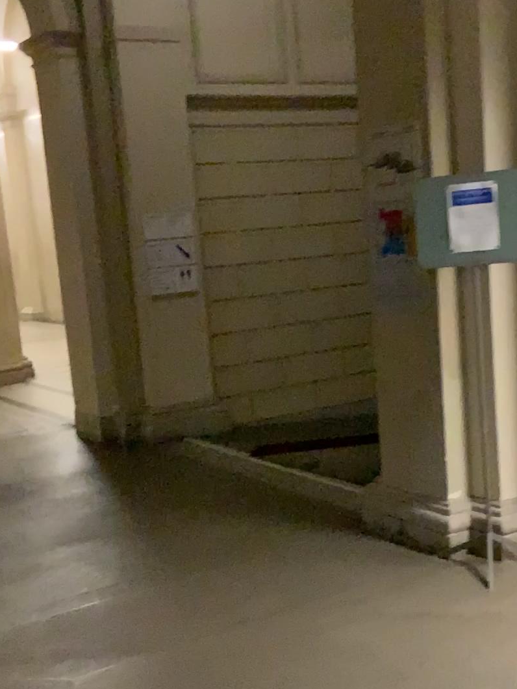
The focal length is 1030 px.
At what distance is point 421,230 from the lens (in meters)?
4.88

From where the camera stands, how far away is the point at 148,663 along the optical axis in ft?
13.1

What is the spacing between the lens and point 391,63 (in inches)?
197

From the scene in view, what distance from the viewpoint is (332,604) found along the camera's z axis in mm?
4464

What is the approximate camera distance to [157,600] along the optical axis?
185 inches
